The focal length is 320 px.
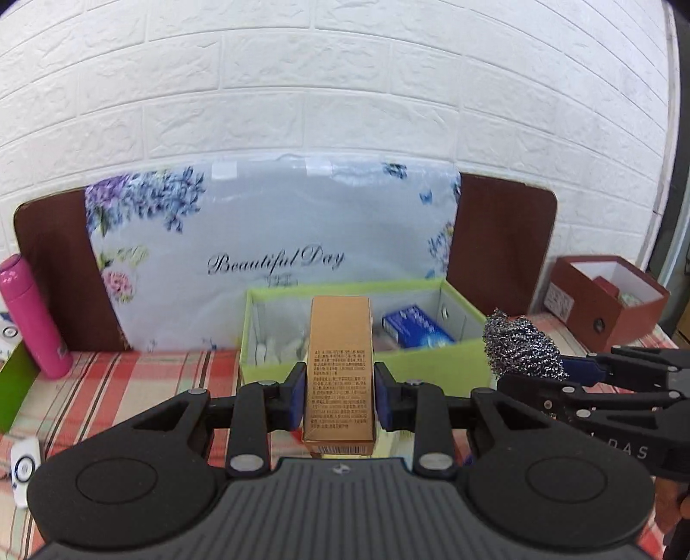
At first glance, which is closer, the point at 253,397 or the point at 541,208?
the point at 253,397

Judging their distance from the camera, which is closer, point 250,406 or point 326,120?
point 250,406

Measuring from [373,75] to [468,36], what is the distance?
0.152m

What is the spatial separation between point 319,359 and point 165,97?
0.346m

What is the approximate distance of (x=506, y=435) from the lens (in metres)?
0.065

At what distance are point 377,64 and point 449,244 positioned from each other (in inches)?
10.24

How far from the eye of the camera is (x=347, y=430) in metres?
0.121

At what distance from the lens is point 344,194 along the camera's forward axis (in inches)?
14.32

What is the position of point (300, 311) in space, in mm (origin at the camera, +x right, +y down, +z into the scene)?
(-54, 27, 427)

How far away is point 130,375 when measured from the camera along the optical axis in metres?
0.366

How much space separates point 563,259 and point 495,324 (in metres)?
0.443

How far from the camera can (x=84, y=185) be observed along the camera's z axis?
29.8cm

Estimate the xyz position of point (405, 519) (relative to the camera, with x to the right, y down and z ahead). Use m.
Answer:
(0.011, 0.039, 0.044)

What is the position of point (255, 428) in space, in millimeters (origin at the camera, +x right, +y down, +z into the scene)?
(-22, 35, 74)

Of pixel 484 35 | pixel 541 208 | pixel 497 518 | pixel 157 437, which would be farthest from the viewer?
pixel 541 208

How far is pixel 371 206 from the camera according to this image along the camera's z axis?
1.240ft

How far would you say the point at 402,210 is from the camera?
0.387 meters

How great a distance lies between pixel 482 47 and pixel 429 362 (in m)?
0.412

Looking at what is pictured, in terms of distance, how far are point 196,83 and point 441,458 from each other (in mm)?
394

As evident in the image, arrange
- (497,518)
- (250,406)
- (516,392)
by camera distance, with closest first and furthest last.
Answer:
(497,518), (250,406), (516,392)

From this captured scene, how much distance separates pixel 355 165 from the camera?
0.354m

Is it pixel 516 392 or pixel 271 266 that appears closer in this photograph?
pixel 516 392

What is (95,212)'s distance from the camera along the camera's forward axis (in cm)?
30.1
